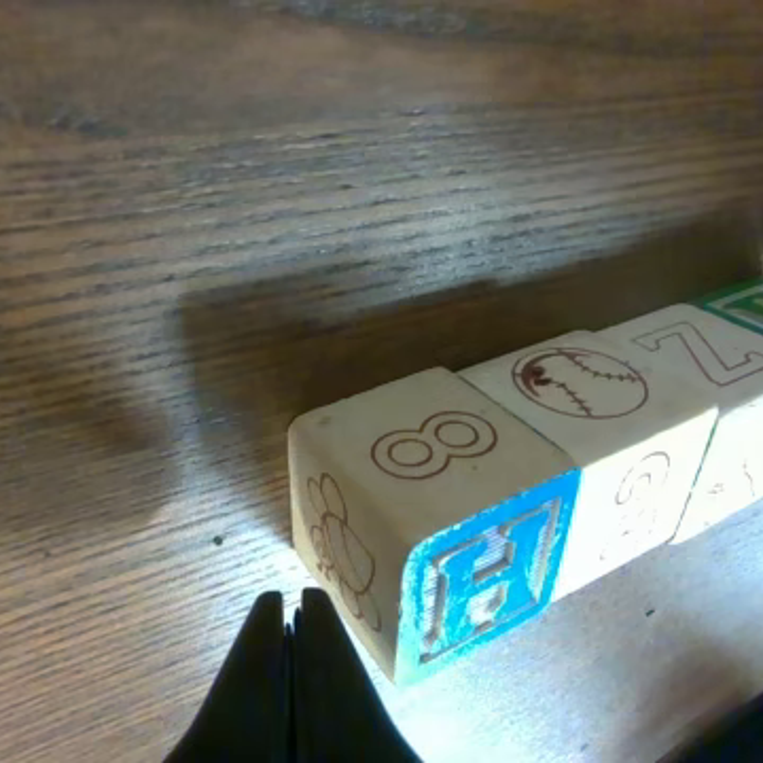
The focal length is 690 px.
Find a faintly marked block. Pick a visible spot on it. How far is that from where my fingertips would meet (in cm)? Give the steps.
Where the fingertips would meet: pixel (291, 627), depth ≈ 9.5 cm
Faintly marked block: pixel (431, 484), depth ≈ 9.1 cm
Forward = object depth - fingertip depth = 9.1 - 9.5 = -0.4 cm
Right of the fingertips ≈ 1.8 cm
Down from the fingertips ≈ -2.0 cm
Straight-line distance = √(forward² + right² + down²) = √((-0.4)² + 1.8² + (-2.0)²) = 2.7 cm
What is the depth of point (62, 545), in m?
0.096
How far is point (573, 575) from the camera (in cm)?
10.6
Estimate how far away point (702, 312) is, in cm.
13.5
